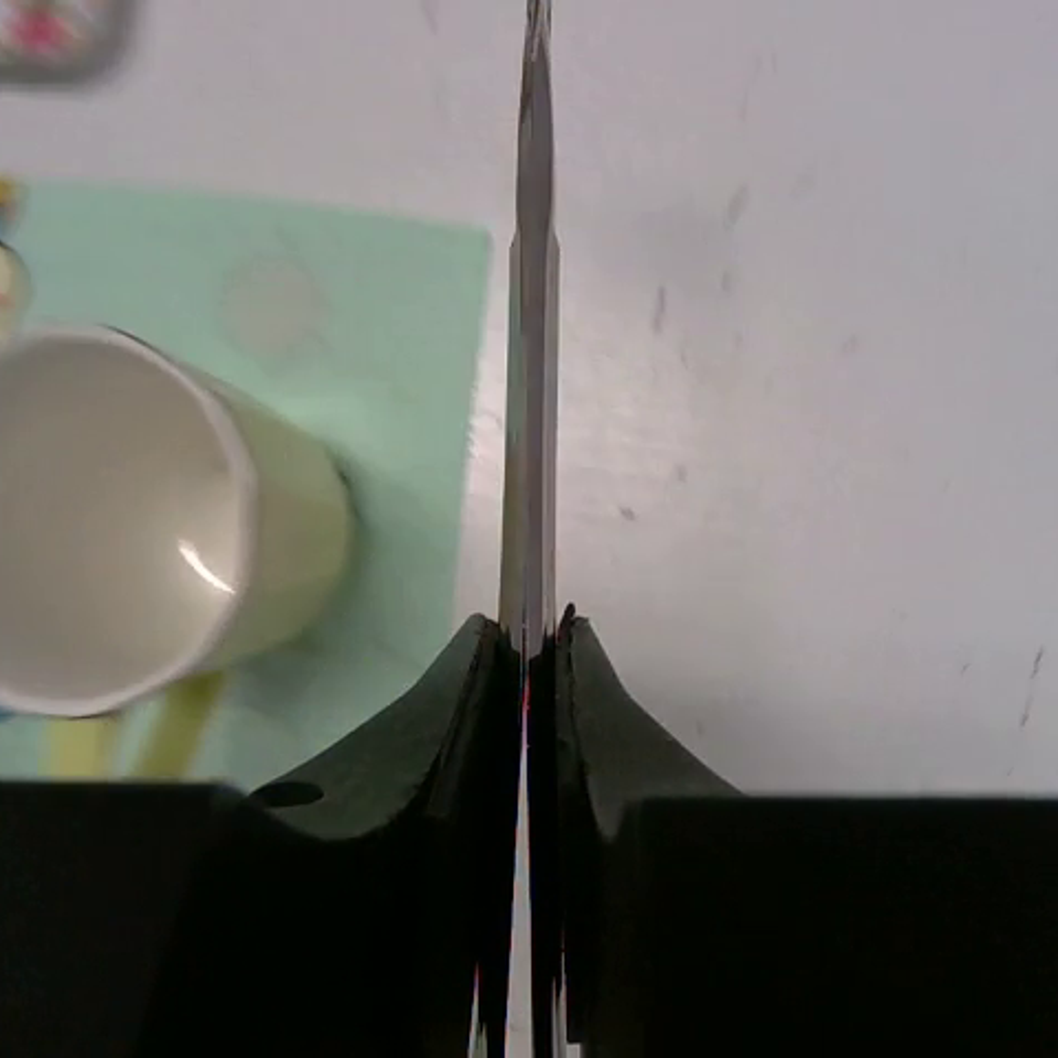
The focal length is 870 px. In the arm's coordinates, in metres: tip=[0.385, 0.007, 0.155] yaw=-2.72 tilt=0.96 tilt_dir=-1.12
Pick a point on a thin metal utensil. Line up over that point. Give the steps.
Thin metal utensil: at (527, 331)
Spot straight below the gripper: (567, 620)
Offset right in the image ≈ -0.014 m
Offset up in the image ≈ 0.101 m
Image right, in the arm's axes = (cos(yaw), sin(yaw)) = (cos(-2.72), sin(-2.72)) = (-0.912, -0.409)
Image up, in the arm's axes = (-sin(yaw), cos(yaw)) = (0.409, -0.912)
Move = offset right × image right + offset up × image up = -0.014 × (-0.912, -0.409) + 0.101 × (0.409, -0.912) = (0.054, -0.086) m
New position = tip + move = (0.385, 0.007) + (0.054, -0.086) = (0.439, -0.079) m
Length of the move = √(0.054² + (-0.086)²) = 0.102 m
Lined up already (within 0.02 m)? 0.102 ≥ 0.02, so no
